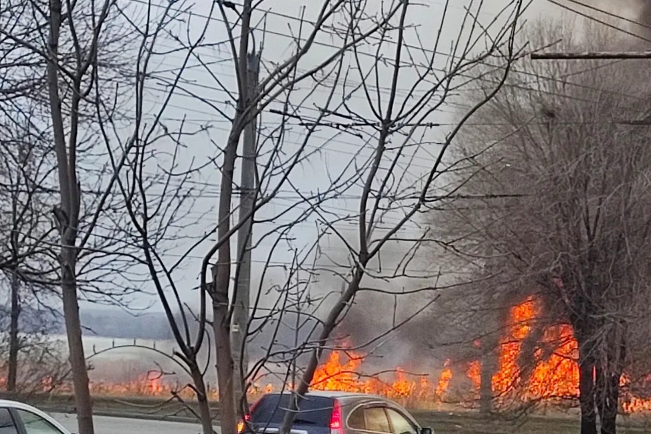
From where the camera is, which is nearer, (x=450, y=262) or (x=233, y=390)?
(x=233, y=390)

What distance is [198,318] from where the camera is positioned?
18.8 ft

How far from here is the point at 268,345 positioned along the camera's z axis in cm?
609

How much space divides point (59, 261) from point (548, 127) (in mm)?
33872

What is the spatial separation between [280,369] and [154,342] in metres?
0.71

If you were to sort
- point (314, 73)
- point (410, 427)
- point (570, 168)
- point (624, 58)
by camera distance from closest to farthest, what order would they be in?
point (314, 73), point (624, 58), point (410, 427), point (570, 168)

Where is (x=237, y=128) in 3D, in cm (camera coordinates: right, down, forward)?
(-32, -32, 552)

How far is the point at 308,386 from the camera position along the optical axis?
18.6 feet

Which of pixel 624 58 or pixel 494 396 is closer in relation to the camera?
pixel 624 58

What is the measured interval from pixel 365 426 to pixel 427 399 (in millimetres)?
27167

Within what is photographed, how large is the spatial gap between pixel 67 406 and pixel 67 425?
6.24 m

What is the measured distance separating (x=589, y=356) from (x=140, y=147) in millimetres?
33782

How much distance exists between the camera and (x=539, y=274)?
125 ft

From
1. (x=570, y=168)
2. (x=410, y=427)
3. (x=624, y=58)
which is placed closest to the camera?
(x=624, y=58)

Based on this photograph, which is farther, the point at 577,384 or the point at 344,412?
the point at 577,384

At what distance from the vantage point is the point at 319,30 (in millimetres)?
5656

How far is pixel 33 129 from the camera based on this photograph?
57.5 feet

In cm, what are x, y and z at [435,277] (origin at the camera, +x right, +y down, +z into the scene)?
(50, 28, 679)

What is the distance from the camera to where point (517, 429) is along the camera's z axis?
41333 millimetres

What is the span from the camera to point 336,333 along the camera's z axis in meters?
6.61

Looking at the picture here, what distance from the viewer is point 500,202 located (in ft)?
114

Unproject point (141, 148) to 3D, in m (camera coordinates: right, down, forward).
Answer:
(-0.67, -0.25, 5.55)

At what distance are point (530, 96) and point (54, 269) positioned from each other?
3294cm
